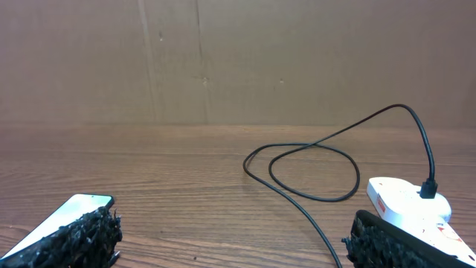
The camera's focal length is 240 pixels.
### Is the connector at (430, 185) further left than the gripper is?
nope

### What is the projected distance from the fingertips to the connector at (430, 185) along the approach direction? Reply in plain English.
The forward distance from the fingertips along the tool axis to the connector at (430, 185) is 17 cm.

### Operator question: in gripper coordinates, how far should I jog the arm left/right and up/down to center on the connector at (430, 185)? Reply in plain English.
The in-plane displacement from the gripper axis to the connector at (430, 185) amounts to 24 cm right and 11 cm down.

